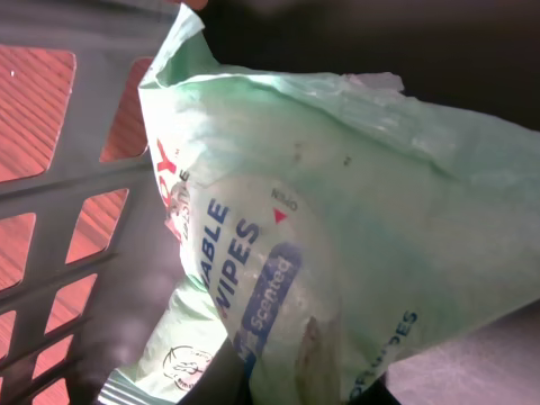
Estimate depth: point (503, 100). I need it in cm. around 7.1 centimeters
What is the depth value of point (366, 51) (cm)? around 7.9 centimeters
What's the depth to point (18, 284) (cm)? around 8.8 centimeters
i need the depth for point (428, 91)
I need it in cm. around 7.6 centimeters
